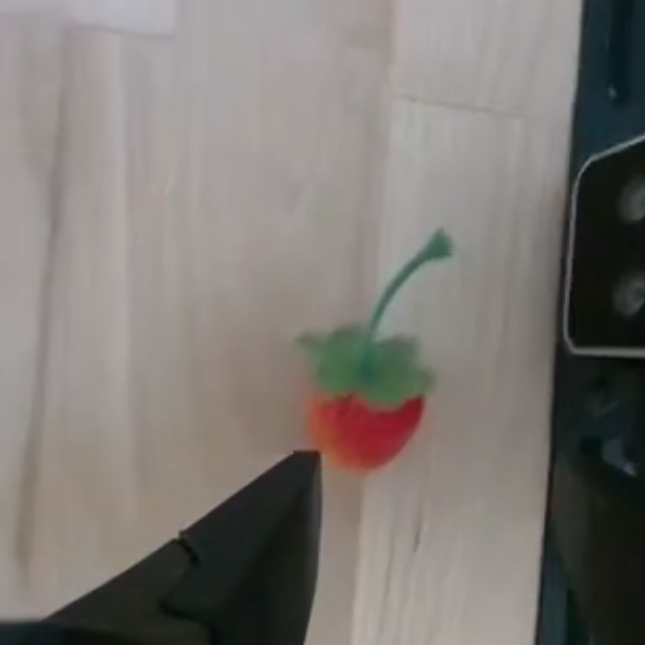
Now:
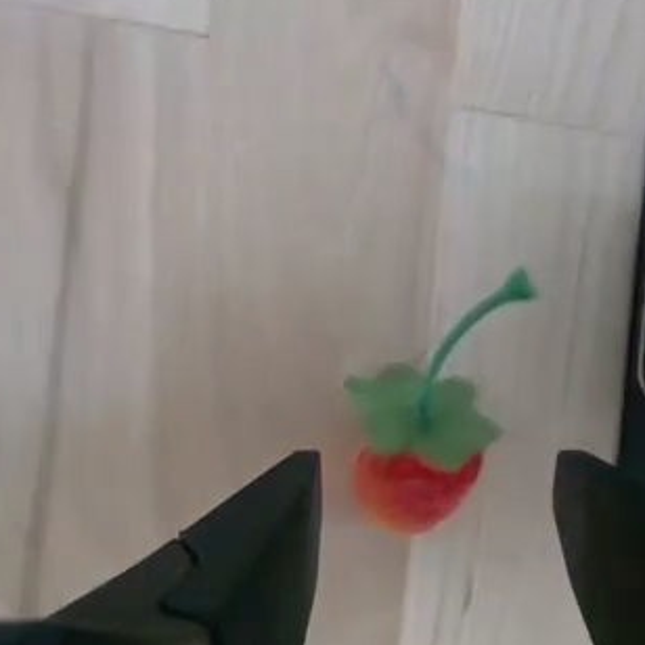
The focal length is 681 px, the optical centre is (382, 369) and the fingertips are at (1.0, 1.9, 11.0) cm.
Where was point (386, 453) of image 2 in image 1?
[334, 396]
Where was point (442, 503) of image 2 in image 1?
[389, 444]
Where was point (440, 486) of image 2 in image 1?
[385, 427]
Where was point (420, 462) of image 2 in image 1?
[364, 404]
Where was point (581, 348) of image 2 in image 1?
[513, 313]
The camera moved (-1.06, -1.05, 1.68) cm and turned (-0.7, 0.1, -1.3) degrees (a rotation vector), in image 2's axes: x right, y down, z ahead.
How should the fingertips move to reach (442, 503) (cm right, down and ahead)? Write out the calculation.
In image 1: (389, 444)
Lens distortion: small
Without the rotation = (389, 444) rotated by (0.7, -0.1, 1.3) degrees = (386, 436)
Shift in y = 436 - 503 = -67 px
Pixels from centre = 436 - 369 = 67 px
Depth = (focal length × move down - pixels from centre × move ahead) / shift = (681 × (-1.05) - 67 × 1.68) / (-67) = (-715.05 - 112.56) / (-67) = -827.61 / (-67) = 12.4 cm
Right of the camera = (x - centre x) × depth / focal length = (442 - 382) × 12.4 / 681 = 1.1 cm
Down from the camera = (y - centre y) × depth / focal length = (503 - 369) × 12.4 / 681 = 2.4 cm
From the fingertips = (right, down, depth) - fingertips = (1.1, 2.4, 12.4) - (1.0, 1.9, 11.0) = (0.1, 0.5, 1.4) cm
Is that point where the fingertips would close? maybe
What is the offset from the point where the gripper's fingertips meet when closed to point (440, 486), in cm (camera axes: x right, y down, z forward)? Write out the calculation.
In image 1: (385, 427)
Lens distortion: small
Without the rotation = (385, 427) rotated by (0.7, -0.1, 1.3) degrees = (383, 419)
Shift in y = 419 - 486 = -67 px
Pixels from centre = 419 - 369 = 50 px
Depth = (focal length × move down - pixels from centre × move ahead) / shift = (681 × (-1.05) - 50 × 1.68) / (-67) = (-715.05 - 84) / (-67) = -799.05 / (-67) = 11.9 cm
Right of the camera = (x - centre x) × depth / focal length = (440 - 382) × 11.9 / 681 = 1.0 cm
Down from the camera = (y - centre y) × depth / focal length = (486 - 369) × 11.9 / 681 = 2.0 cm
From the fingertips = (right, down, depth) - fingertips = (1.0, 2.0, 11.9) - (1.0, 1.9, 11.0) = (0.0, 0.1, 0.9) cm
Is that point where the fingertips would close? maybe
